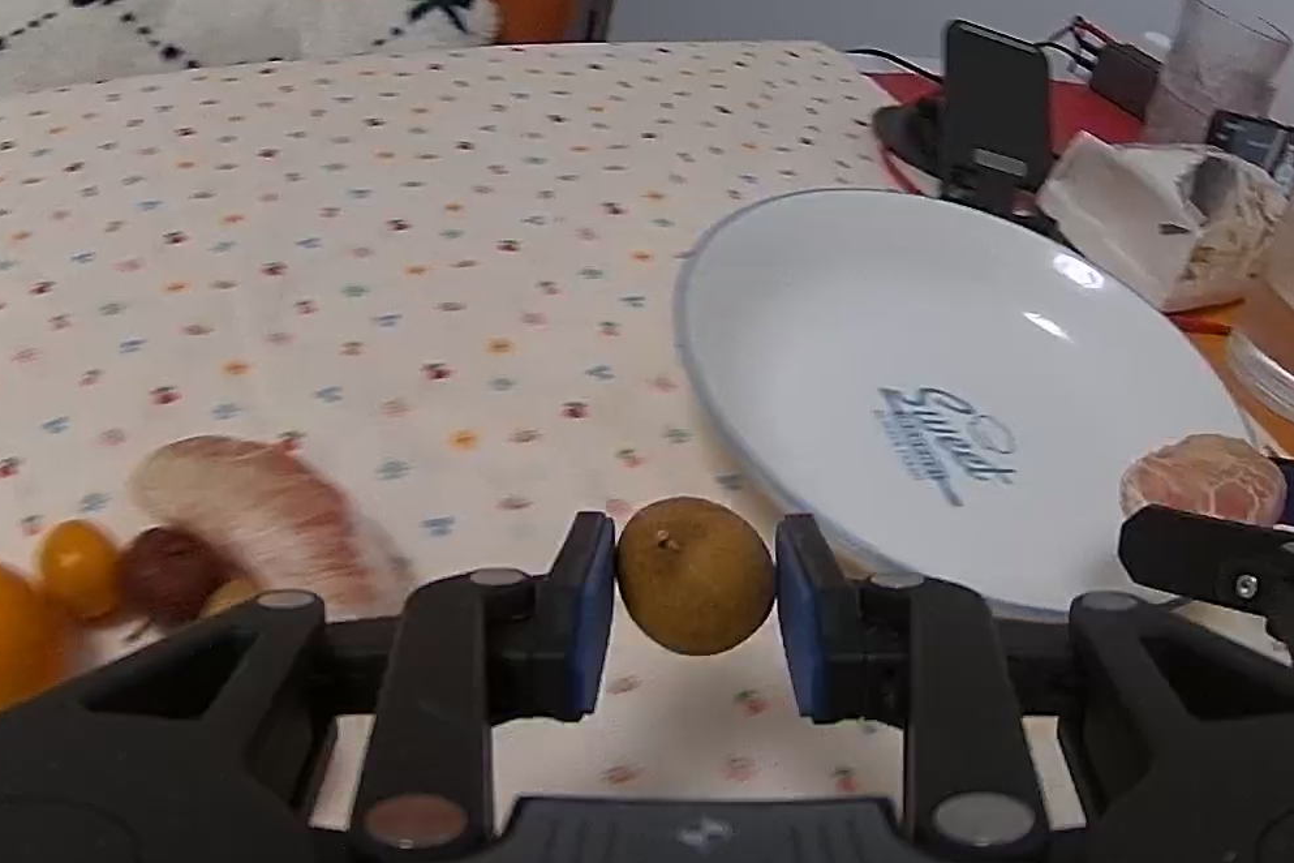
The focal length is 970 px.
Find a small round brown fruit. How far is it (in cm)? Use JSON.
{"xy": [692, 562], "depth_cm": 14.5}
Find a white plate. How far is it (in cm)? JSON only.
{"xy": [931, 380], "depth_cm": 34.2}
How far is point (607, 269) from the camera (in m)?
0.366
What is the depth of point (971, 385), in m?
0.344
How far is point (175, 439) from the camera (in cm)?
24.9
